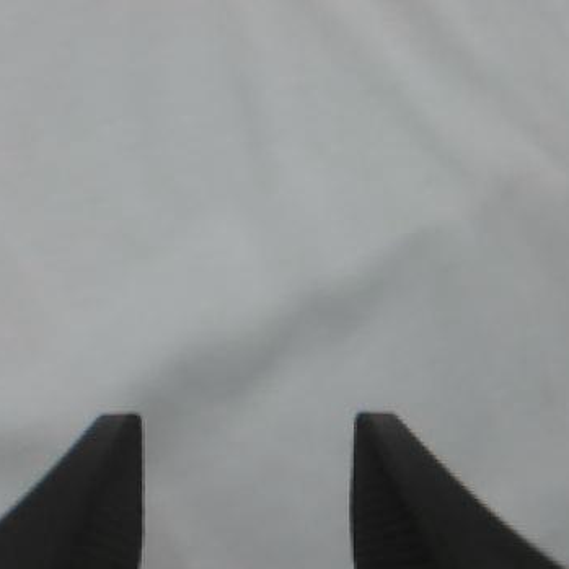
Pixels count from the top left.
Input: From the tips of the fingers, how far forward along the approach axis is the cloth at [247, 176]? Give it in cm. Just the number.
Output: 9.4
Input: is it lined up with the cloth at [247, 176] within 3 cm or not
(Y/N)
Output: Y
